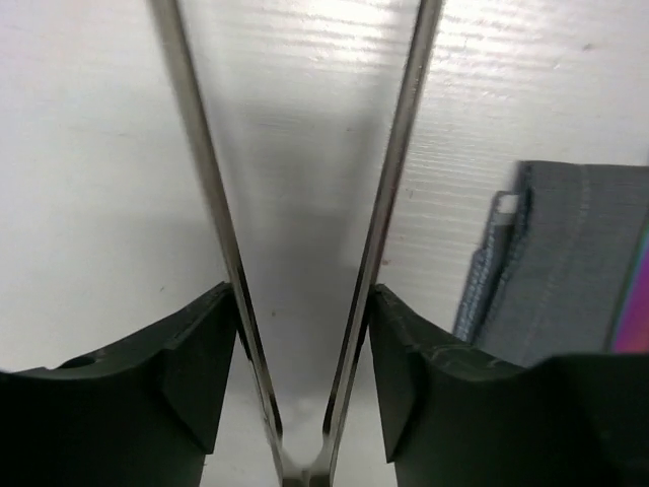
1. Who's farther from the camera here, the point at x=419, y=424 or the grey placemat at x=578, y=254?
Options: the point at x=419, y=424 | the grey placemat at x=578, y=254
the grey placemat at x=578, y=254
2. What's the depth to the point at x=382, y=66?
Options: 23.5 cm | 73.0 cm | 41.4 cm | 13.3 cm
13.3 cm
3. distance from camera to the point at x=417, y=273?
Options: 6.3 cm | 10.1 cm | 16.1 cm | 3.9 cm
16.1 cm
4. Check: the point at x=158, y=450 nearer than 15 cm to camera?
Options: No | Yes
Yes
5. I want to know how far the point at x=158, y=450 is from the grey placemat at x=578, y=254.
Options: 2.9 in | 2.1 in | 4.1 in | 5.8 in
5.8 in
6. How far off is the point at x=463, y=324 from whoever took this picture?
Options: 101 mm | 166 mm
166 mm
